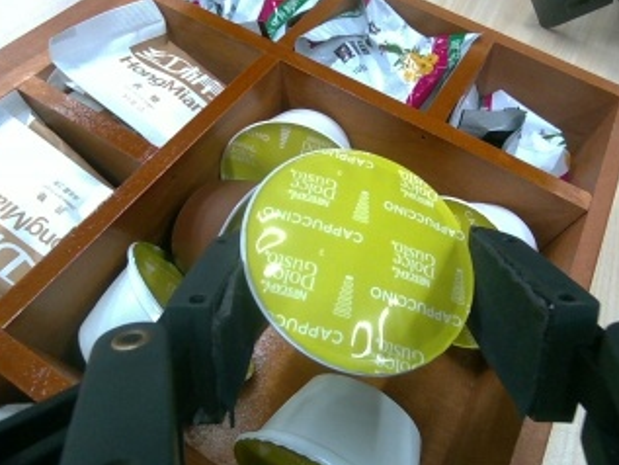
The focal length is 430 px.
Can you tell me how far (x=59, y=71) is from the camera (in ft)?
0.48

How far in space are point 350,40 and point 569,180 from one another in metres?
0.11

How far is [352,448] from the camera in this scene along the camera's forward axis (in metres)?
0.10

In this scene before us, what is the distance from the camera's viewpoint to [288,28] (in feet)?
0.55

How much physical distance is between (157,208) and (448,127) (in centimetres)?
10.1

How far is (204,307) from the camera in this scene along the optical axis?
0.227 feet

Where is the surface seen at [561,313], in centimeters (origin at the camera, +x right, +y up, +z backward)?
(4.0, -1.3, -6.6)

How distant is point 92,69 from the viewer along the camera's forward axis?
0.497 feet

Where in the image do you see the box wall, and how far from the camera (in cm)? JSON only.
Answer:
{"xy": [608, 124], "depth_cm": 15.9}

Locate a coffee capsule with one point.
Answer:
(358,260)

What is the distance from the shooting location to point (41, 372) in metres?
0.10

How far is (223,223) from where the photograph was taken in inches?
4.72

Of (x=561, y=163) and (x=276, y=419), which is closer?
(x=276, y=419)

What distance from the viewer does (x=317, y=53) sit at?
165 millimetres

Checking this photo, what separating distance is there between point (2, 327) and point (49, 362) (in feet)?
0.04

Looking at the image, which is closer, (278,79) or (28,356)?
(28,356)

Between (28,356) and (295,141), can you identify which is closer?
(28,356)

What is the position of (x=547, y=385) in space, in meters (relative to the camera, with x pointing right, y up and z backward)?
(0.040, -0.026, -0.070)
